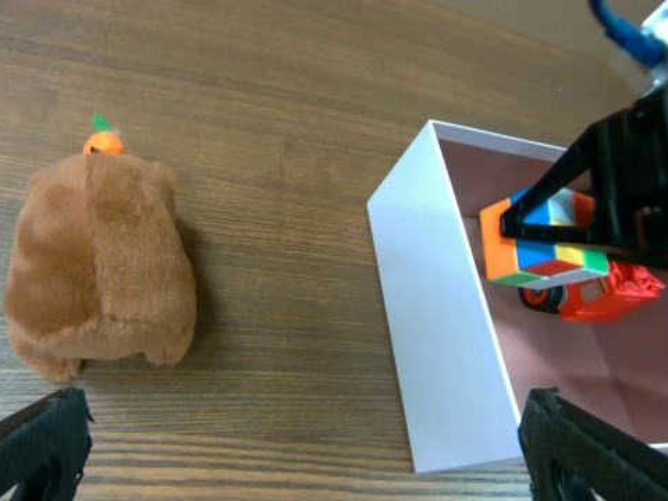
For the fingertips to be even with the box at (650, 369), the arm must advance 17.2 cm.
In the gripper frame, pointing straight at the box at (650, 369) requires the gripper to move down.
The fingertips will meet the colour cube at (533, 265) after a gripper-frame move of 13.3 cm right, 5.1 cm down and 16.2 cm forward.
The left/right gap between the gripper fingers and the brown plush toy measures 8.0 cm left.
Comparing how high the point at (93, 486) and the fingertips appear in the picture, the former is lower.
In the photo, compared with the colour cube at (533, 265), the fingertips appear lower.
